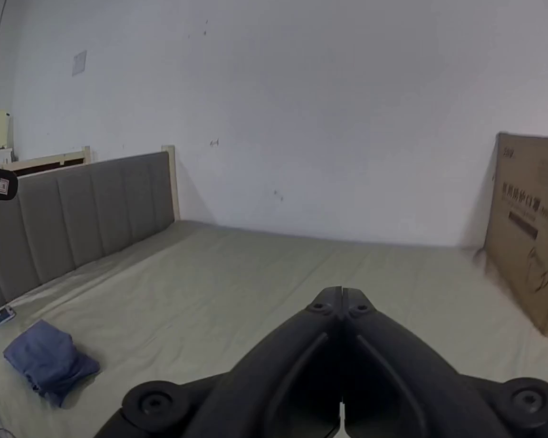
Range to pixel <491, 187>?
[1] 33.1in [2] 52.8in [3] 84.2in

[1]

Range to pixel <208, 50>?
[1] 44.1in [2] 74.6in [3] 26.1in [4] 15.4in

[1]

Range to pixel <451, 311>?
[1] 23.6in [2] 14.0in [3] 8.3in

[1]

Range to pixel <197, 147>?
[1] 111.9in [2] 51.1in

[2]

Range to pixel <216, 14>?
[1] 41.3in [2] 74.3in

[1]

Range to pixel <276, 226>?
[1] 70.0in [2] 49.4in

[2]

